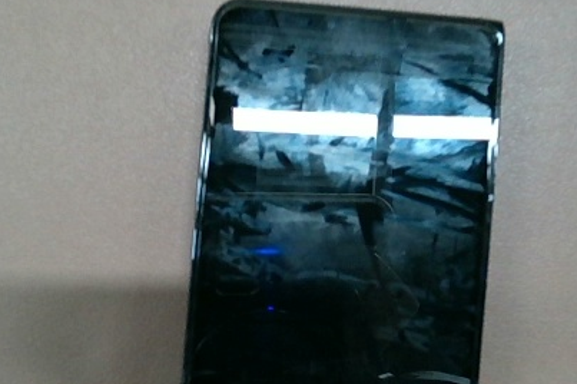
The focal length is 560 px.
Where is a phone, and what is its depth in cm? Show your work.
Pixel: (347, 168)
Opposite edges: (191, 275), (483, 299)
Apparent size = sqrt((483 - 191)^2 + (299 - 275)^2) = 293 px
True size: about 6.9 cm
Depth = focal length * true size / apparent size = 560 * 6.9 / 293 = 13.2 cm
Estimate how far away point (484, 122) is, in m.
0.13
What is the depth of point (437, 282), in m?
0.13
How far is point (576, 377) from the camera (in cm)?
14.0
